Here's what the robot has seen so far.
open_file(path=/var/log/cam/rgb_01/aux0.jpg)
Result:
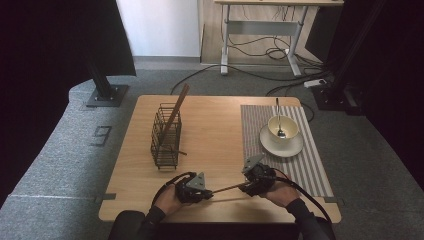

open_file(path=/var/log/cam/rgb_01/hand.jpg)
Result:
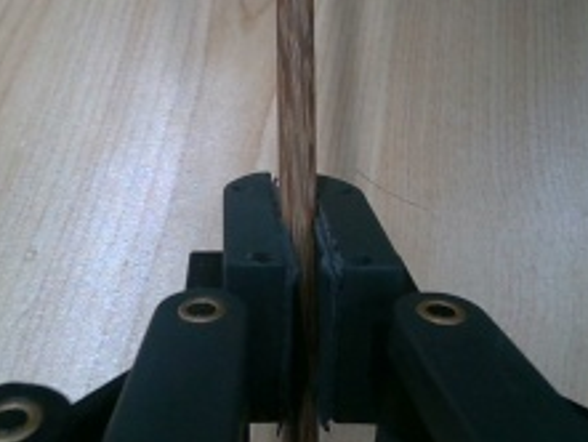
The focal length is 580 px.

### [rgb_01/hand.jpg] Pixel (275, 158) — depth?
It's roughly 0.140 meters from the lens.

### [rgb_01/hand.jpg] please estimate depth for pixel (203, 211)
Its depth is about 0.133 meters.

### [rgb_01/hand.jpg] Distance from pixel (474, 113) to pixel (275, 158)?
I get 0.052 meters.

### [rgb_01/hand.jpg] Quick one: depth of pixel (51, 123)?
I'd estimate 0.140 meters.

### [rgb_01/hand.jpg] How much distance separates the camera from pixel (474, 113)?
That's 0.148 meters.

